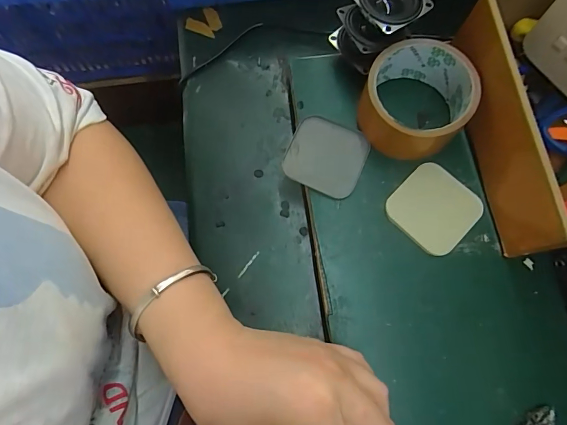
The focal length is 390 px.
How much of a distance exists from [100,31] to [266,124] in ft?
2.264

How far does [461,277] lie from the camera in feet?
1.018

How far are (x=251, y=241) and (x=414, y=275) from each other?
0.456 ft

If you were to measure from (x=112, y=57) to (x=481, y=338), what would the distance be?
0.967 m

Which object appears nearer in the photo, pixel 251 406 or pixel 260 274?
pixel 251 406

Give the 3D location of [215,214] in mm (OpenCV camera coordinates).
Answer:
(-62, 2, 351)

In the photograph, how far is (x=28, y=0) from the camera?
29.68 inches

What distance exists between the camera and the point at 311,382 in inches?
8.03

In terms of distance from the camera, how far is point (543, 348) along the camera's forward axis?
0.293m

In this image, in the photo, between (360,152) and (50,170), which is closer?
(50,170)

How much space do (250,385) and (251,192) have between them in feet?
0.613

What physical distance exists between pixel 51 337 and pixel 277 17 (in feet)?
1.142

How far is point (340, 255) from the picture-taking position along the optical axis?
1.028 ft

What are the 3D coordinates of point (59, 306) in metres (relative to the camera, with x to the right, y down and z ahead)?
(-0.122, 0.051, 0.211)

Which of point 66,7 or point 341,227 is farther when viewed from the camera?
point 66,7

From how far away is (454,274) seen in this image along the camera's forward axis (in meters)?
0.310

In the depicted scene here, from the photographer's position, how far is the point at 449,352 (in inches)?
11.66

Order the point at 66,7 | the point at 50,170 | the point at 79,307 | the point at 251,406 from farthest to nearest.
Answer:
the point at 66,7
the point at 50,170
the point at 79,307
the point at 251,406

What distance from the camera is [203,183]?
0.359m

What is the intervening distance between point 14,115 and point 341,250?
243mm

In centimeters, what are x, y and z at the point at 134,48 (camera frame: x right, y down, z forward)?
(-35.3, -38.9, 91.5)

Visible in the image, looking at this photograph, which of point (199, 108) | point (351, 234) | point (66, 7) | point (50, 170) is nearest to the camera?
point (50, 170)

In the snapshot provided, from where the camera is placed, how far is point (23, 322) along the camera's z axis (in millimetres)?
194
